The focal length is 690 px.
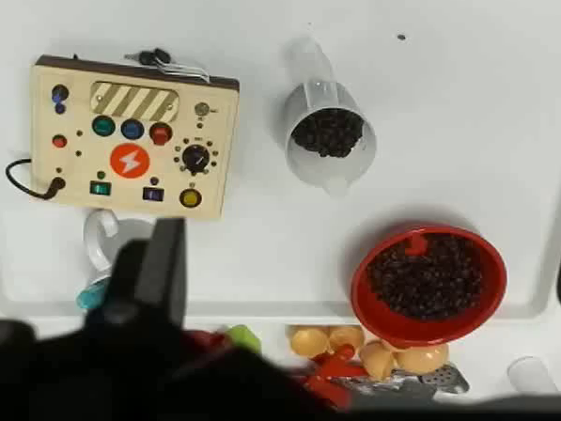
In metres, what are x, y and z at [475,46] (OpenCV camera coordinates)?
(0.187, -0.159, 0.667)

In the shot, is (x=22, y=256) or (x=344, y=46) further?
(x=22, y=256)

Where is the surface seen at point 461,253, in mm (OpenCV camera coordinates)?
(198, 46, 777)

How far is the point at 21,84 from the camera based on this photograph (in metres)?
0.667

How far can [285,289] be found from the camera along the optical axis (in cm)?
81.7

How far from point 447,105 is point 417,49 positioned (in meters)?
0.070

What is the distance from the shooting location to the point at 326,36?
655 millimetres

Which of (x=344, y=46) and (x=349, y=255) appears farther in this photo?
(x=349, y=255)

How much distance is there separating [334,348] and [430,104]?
346 millimetres

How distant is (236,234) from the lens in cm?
77.3

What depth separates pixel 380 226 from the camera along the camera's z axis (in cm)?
77.4

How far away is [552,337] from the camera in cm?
88.3

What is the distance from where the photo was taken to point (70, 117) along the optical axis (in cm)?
65.6

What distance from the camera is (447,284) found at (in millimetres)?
802

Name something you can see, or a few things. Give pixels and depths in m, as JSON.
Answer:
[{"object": "white tray", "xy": [492, 101], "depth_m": 0.699}]

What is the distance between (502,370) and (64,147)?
610 millimetres

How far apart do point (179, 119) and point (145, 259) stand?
0.538 meters

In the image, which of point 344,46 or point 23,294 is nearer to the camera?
point 344,46
